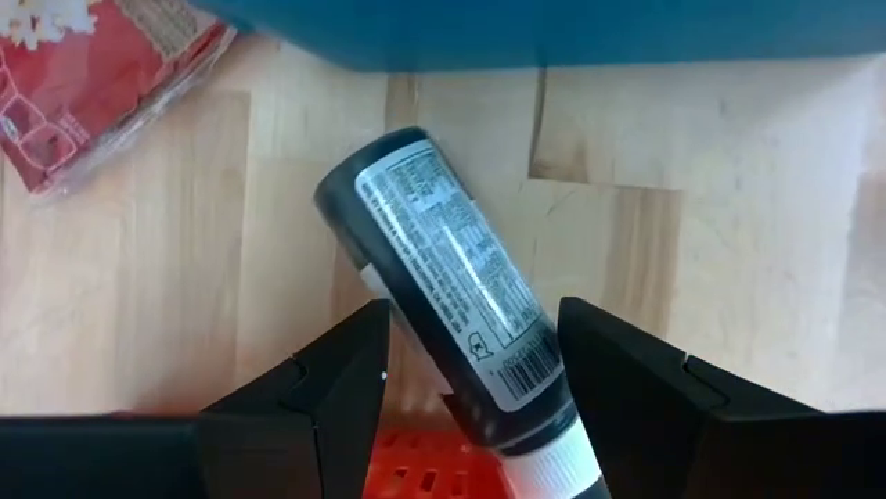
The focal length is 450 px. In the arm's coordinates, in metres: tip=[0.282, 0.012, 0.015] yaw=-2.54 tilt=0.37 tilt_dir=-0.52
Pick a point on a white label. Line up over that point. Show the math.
White label: at (443, 283)
Where the gripper would land: (484, 321)
Error right in the picture: about -0.007 m
Error up in the picture: about 0.011 m
Picture right, in the arm's axes = (cos(yaw), sin(yaw)) = (cos(-2.54), sin(-2.54)) = (-0.824, -0.566)
Picture up, in the arm's axes = (-sin(yaw), cos(yaw)) = (0.566, -0.824)
Move = error right * picture right + error up * picture up = -0.007 * (-0.824, -0.566) + 0.011 * (0.566, -0.824) = (0.012, -0.005) m
Goal = tip + move = (0.282, 0.012) + (0.012, -0.005) = (0.294, 0.007) m
Distance to move = sqrt(0.012^2 + (-0.005)^2) = 0.013 m
Lined up already (within 0.02 m)? 0.013 < 0.02, so yes
